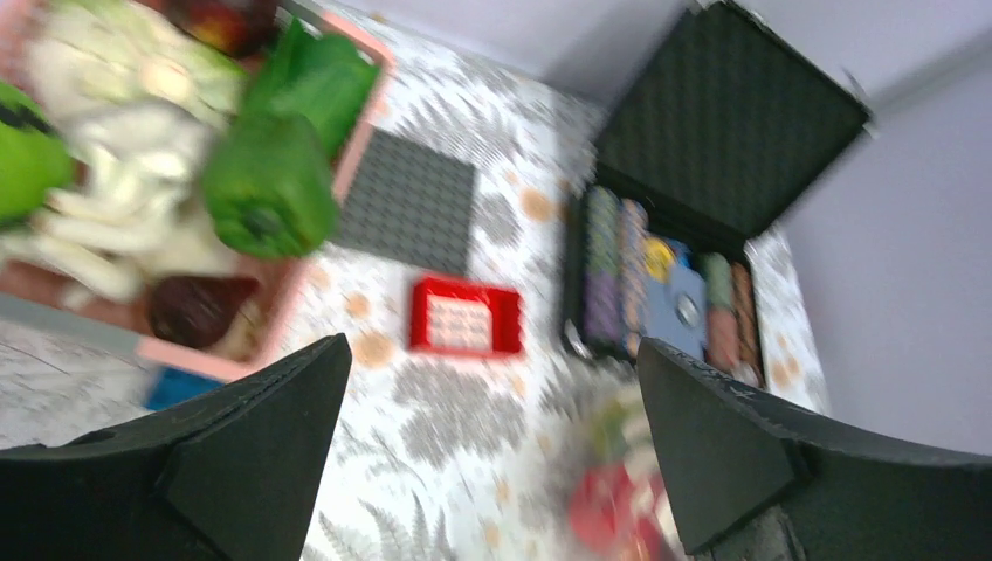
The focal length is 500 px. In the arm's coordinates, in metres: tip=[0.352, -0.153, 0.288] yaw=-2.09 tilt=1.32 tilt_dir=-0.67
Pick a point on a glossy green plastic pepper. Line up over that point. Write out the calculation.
Glossy green plastic pepper: at (267, 178)
Going straight down, the gripper lands at: (306, 437)
Offset right in the image ≈ -0.065 m
Offset up in the image ≈ 0.120 m
Image right, in the arm's axes = (cos(yaw), sin(yaw)) = (cos(-2.09), sin(-2.09)) = (-0.496, -0.868)
Image up, in the arm's axes = (-sin(yaw), cos(yaw)) = (0.868, -0.496)
Move = offset right × image right + offset up × image up = -0.065 × (-0.496, -0.868) + 0.120 × (0.868, -0.496) = (0.136, -0.003) m
New position = tip + move = (0.352, -0.153) + (0.136, -0.003) = (0.488, -0.156) m
Length of the move = √(0.136² + (-0.003)²) = 0.136 m
Lined up already (within 0.02 m)? 0.136 ≥ 0.02, so no
